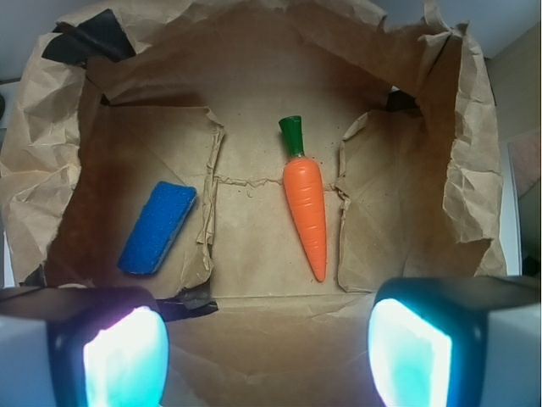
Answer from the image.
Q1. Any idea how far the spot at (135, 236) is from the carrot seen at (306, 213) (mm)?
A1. 123 millimetres.

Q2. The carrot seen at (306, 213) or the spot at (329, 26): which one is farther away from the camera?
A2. The carrot seen at (306, 213).

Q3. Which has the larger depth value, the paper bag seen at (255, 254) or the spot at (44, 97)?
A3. The paper bag seen at (255, 254).

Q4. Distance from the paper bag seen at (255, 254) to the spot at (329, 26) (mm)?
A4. 164 millimetres.

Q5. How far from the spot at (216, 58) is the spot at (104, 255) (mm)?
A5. 173 millimetres.

